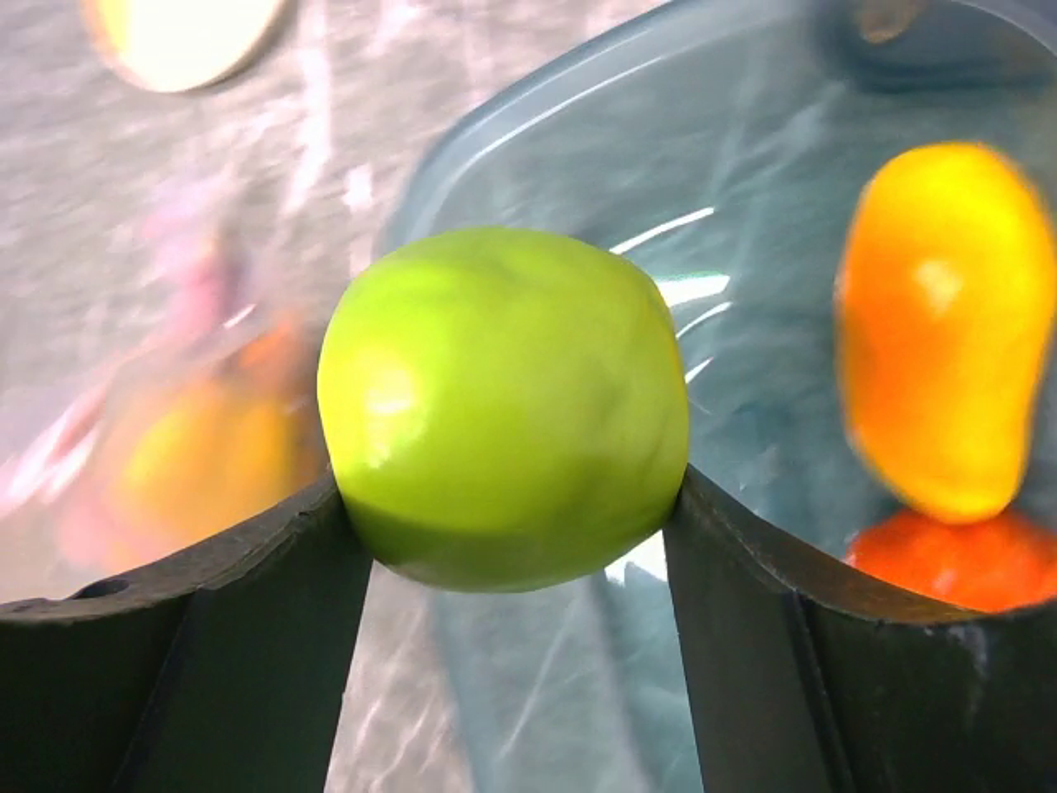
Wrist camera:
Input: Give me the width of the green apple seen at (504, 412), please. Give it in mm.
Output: about 65 millimetres
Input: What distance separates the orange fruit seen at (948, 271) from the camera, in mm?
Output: about 192 millimetres
